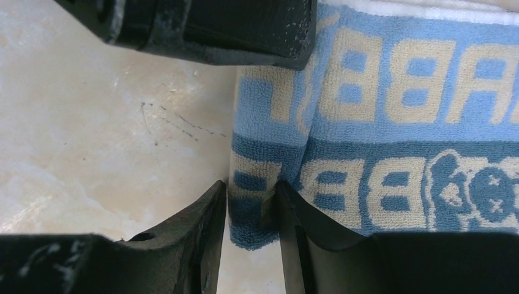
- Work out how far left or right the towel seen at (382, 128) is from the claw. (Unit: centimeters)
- Right 6.8 cm
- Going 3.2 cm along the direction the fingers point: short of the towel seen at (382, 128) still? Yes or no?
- No
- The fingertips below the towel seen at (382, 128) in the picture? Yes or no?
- Yes
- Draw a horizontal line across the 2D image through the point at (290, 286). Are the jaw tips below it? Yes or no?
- No
